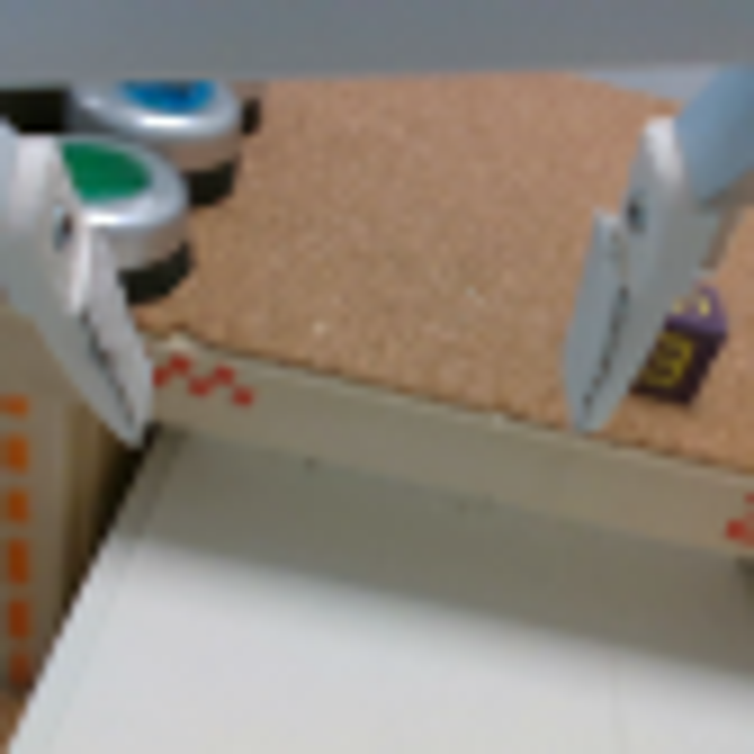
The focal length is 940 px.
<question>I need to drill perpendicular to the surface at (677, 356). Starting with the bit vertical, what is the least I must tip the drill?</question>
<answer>89°</answer>
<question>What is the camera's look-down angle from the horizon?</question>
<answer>37°</answer>
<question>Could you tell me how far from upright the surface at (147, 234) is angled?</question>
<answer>14°</answer>
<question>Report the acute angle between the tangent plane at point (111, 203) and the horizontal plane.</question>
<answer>2°</answer>
